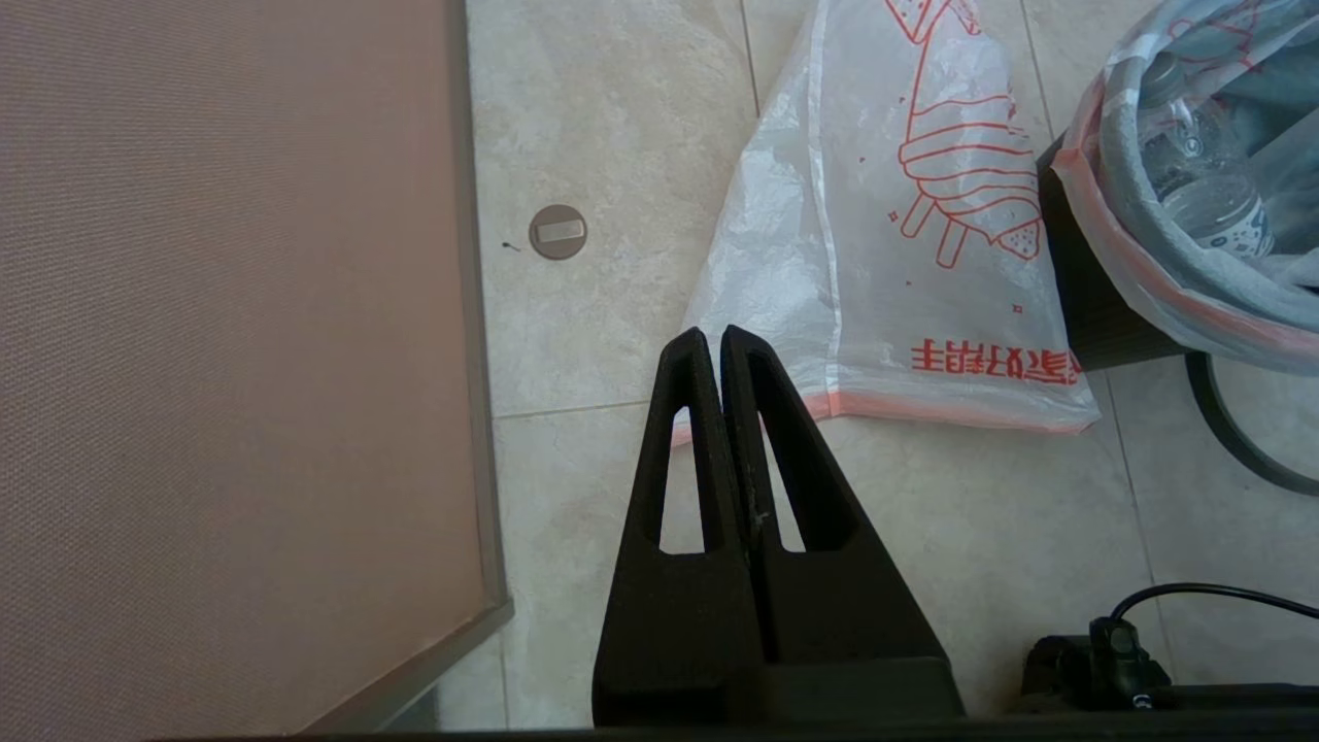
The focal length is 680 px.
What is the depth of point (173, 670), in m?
0.255
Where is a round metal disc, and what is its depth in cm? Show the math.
Pixel: (556, 233)
Edge pixels: (529, 232), (586, 232)
Span in the image = 586 - 529 = 57 px
True span ≈ 5.9 cm
Depth = focal length × true span / span in the image = 680 × 5.9 / 57 = 70.4 cm
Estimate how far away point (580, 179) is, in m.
0.710
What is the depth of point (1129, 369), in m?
0.655
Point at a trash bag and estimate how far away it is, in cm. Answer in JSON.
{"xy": [881, 269], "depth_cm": 57.6}
